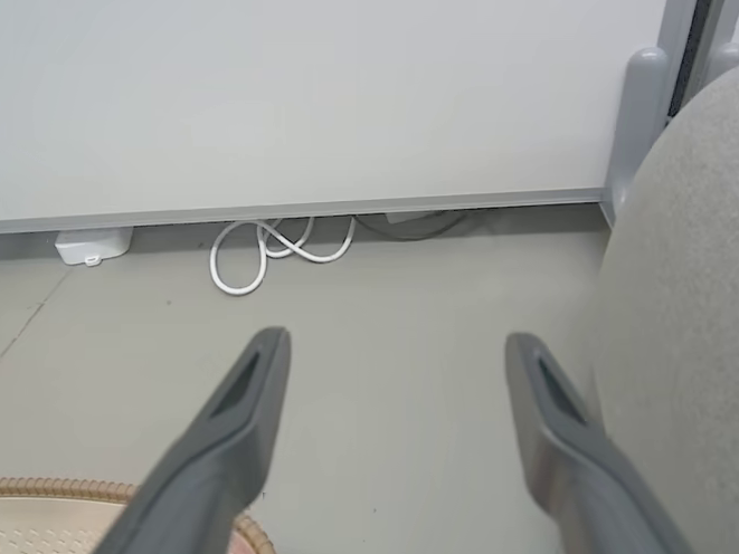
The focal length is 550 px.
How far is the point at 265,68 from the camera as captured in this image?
1.926 feet

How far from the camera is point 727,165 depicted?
248mm

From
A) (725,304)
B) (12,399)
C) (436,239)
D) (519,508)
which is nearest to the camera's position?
(725,304)

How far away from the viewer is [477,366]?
568 mm

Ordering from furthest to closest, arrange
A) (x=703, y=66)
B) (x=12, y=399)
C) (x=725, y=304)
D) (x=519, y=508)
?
(x=12, y=399) → (x=703, y=66) → (x=519, y=508) → (x=725, y=304)

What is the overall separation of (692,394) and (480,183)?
1.519 feet

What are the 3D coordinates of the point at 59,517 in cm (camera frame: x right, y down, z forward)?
(-20.5, 15.9, 35.6)

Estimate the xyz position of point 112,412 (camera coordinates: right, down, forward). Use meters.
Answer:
(-0.273, 0.144, 0.581)

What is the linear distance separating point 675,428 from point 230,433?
235 millimetres

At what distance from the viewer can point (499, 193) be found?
0.67 metres

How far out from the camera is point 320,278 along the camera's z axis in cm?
70.4

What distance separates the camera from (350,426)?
20.98 inches

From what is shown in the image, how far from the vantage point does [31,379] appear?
0.63 meters

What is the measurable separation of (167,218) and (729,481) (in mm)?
686

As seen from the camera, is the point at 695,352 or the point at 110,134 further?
the point at 110,134

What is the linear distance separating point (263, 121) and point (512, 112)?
10.80 inches

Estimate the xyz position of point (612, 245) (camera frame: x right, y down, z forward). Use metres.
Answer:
(0.179, -0.024, 0.396)

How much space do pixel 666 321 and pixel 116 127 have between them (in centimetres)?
61.3

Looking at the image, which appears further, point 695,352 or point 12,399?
point 12,399

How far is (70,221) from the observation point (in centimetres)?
74.6

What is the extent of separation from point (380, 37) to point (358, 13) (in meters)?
0.03

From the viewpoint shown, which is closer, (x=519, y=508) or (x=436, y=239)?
(x=519, y=508)

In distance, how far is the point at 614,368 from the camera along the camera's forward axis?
0.35m
